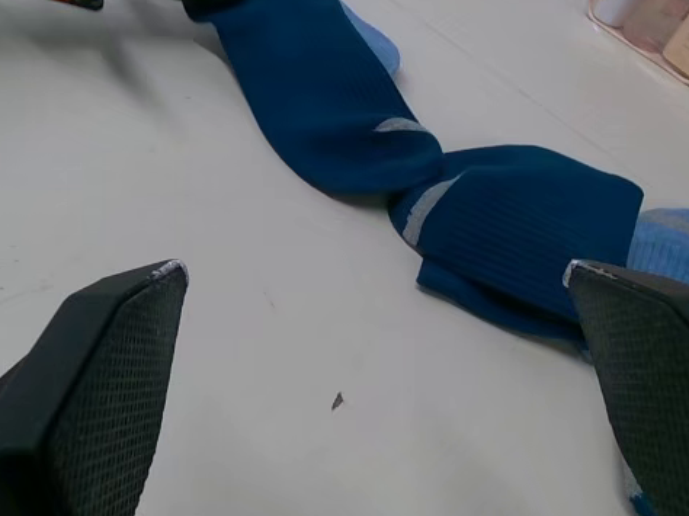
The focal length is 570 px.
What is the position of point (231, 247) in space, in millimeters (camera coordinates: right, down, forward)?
(-47, -4, 234)

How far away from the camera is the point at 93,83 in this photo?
0.280 metres

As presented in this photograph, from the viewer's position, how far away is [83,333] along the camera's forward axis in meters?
0.070

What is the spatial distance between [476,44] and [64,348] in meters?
0.372

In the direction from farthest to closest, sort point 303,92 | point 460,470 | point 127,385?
point 303,92, point 460,470, point 127,385

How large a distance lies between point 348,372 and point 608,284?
13.0 centimetres

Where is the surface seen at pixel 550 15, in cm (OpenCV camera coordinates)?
(16.1, -19.0, 43.2)

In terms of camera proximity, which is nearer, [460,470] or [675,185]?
[460,470]

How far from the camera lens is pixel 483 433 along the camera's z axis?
0.672ft

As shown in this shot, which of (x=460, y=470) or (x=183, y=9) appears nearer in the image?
(x=460, y=470)

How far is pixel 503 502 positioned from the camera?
0.191m

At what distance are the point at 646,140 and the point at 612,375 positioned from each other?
0.307 m

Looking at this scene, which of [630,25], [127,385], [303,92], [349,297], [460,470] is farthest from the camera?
[630,25]

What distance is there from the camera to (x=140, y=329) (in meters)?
0.081

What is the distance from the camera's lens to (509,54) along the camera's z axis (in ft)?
1.252

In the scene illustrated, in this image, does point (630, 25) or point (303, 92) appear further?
point (630, 25)

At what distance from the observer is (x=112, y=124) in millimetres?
265

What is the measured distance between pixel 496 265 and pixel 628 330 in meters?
0.150

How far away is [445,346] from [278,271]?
7.3cm

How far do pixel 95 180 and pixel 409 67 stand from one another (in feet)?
0.654

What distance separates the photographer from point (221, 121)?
0.282 metres

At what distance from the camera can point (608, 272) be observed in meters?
0.094

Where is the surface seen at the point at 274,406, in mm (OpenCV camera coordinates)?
(-24, 50, 196)
